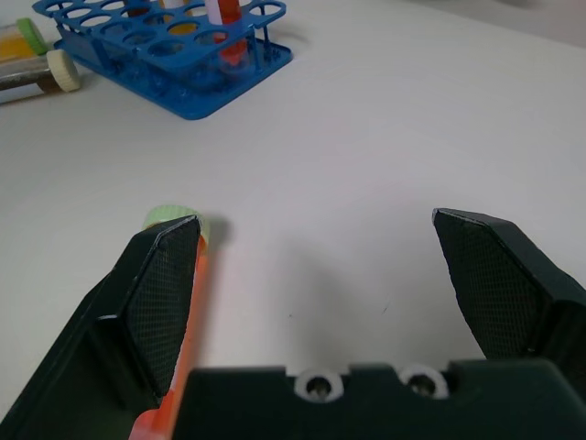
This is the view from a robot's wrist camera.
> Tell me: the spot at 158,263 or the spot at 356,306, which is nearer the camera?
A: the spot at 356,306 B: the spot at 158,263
B: the spot at 158,263
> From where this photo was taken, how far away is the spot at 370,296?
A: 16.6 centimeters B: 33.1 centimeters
A: 16.6 centimeters
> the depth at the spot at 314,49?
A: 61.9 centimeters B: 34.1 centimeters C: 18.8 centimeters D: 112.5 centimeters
B: 34.1 centimeters
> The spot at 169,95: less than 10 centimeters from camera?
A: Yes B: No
B: No
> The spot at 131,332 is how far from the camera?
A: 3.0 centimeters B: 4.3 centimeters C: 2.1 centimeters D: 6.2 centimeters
D: 6.2 centimeters
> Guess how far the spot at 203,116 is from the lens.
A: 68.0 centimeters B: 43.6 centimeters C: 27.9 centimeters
C: 27.9 centimeters
